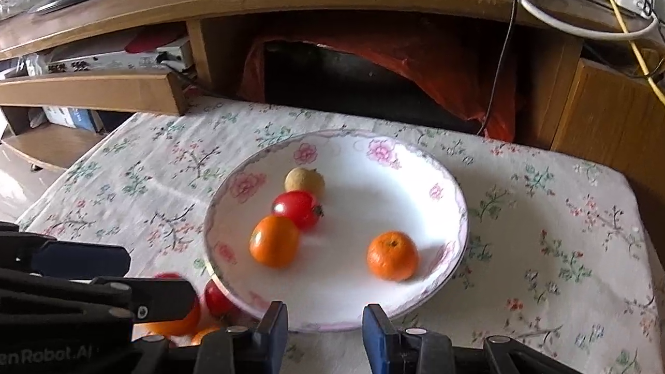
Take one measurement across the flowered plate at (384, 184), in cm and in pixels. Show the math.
Actual span ≈ 17.7 cm
Edge pixels: (205, 243), (467, 217)
Apparent span = sqrt((467 - 205)^2 + (243 - 217)^2) = 263 px
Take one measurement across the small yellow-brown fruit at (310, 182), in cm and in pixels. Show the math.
Actual span ≈ 3.0 cm
Edge pixels: (286, 176), (324, 186)
Apparent span = sqrt((324 - 286)^2 + (186 - 176)^2) = 39 px
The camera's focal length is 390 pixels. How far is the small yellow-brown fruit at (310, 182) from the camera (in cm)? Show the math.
Depth = focal length * actual span / apparent span = 390 * 3.0 / 39 = 30.0 cm
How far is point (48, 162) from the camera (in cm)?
64.6
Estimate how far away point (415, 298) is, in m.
0.21
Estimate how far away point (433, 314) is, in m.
0.24
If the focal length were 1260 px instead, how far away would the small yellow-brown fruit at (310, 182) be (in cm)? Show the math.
Depth = focal length * actual span / apparent span = 1260 * 3.0 / 39 = 96.9 cm
